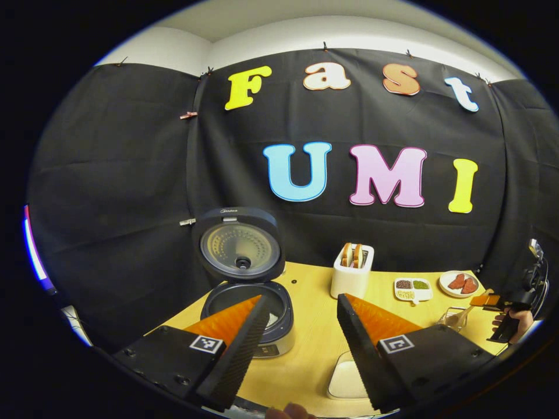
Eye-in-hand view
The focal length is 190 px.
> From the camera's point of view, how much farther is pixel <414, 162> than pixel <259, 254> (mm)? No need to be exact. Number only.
169
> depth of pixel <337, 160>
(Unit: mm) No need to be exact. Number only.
812
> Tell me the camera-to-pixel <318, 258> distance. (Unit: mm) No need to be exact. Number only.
962
